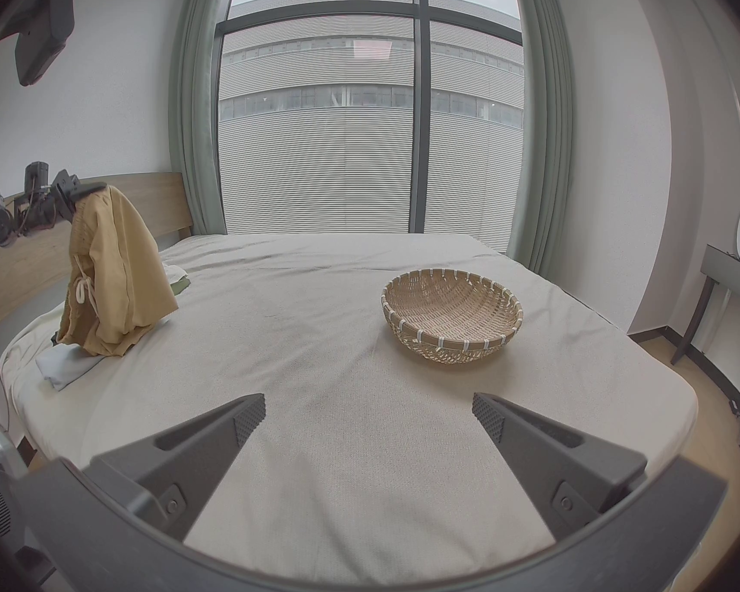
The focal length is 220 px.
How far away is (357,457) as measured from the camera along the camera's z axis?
0.749 feet

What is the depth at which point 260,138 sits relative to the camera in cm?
121.6

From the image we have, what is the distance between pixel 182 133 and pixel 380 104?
4.444 feet

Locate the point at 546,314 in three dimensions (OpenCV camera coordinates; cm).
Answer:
(47.6, 5.4, 50.8)

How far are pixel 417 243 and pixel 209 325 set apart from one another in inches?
38.98

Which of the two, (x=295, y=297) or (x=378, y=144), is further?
(x=378, y=144)

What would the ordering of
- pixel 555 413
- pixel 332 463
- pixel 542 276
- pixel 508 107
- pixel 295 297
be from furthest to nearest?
pixel 542 276
pixel 508 107
pixel 295 297
pixel 555 413
pixel 332 463

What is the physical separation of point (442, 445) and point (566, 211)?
1820 millimetres

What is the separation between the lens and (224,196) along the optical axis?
1.355 metres

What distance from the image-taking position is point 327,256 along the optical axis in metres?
0.902

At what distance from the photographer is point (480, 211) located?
140.1 centimetres

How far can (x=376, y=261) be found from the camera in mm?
861

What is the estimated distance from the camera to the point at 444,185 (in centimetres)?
132.8

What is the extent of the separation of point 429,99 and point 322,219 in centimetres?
106.0

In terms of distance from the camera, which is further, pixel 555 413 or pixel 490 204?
pixel 490 204

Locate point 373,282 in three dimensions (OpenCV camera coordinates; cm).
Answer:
(1.2, -3.9, 67.3)

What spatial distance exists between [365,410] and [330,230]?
4.603ft

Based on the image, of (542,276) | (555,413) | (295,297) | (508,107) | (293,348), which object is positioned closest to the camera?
(555,413)

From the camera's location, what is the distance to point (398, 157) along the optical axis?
134.0 cm

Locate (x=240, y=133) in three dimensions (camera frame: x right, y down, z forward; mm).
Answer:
(-902, -1117, 1183)

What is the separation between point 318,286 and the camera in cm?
64.4

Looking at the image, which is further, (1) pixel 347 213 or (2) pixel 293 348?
(1) pixel 347 213

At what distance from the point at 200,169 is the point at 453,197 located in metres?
1.703
